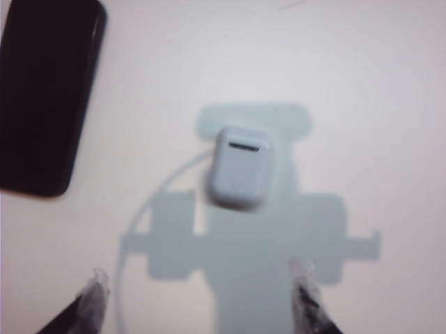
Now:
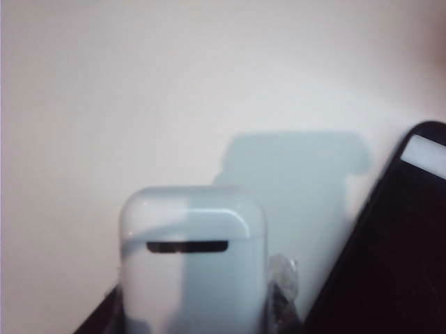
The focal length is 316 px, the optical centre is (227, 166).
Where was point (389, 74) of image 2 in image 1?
out of view
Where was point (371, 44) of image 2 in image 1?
out of view
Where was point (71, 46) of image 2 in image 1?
out of view
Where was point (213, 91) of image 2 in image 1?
out of view
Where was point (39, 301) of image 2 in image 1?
out of view
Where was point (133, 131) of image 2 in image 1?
out of view
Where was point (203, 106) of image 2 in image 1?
out of view
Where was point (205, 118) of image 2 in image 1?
out of view
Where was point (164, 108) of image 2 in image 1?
out of view
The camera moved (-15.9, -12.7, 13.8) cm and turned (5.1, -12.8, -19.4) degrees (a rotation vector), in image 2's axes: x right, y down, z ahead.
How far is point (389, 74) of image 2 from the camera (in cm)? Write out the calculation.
In image 1: out of view, so can't triangulate
Depth by eye ≈ 18.8 cm
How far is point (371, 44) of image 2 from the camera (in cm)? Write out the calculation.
In image 1: out of view, so can't triangulate
Depth by eye ≈ 19.6 cm
